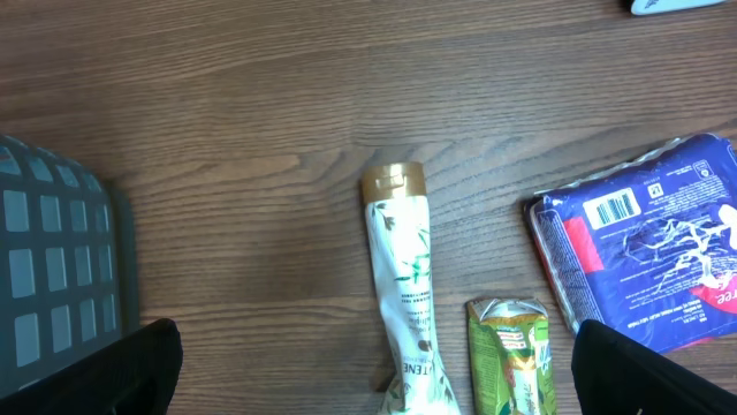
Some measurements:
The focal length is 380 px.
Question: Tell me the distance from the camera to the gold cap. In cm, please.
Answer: 26.7 cm

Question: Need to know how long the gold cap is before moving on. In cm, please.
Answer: 4.6 cm

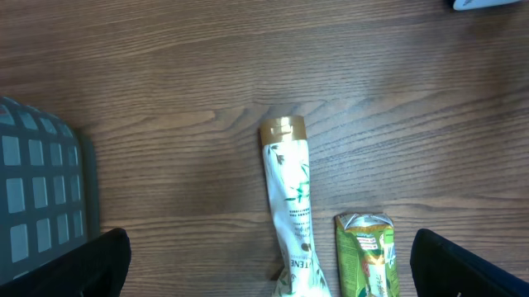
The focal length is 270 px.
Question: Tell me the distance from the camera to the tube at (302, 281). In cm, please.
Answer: 24.8 cm

